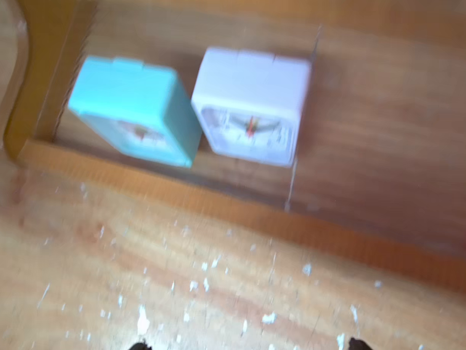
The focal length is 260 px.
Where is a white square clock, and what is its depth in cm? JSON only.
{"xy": [249, 92], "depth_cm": 13.4}
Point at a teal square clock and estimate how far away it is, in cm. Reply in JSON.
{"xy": [130, 100], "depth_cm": 14.2}
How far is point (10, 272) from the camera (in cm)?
22.9
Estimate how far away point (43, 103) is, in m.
0.22
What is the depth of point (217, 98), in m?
0.14
